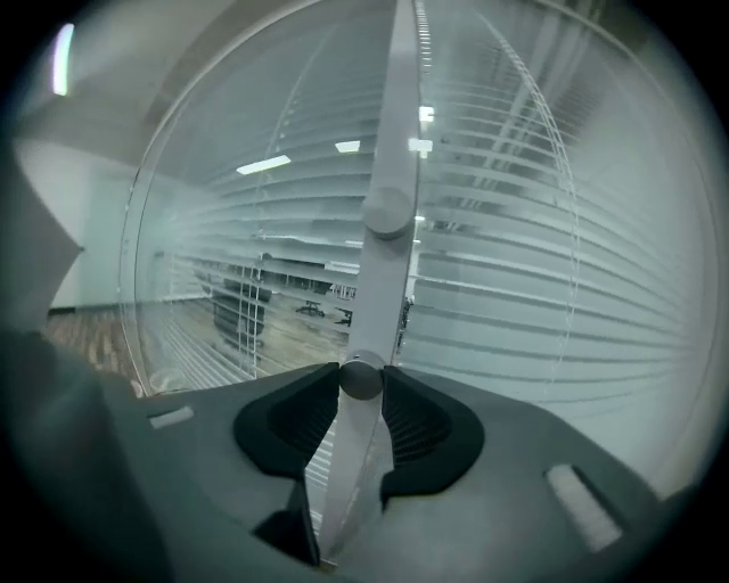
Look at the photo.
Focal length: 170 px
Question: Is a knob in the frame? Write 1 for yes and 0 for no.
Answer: 1

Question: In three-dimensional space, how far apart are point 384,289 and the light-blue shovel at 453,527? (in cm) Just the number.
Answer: not in frame

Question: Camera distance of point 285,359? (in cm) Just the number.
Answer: 17.9

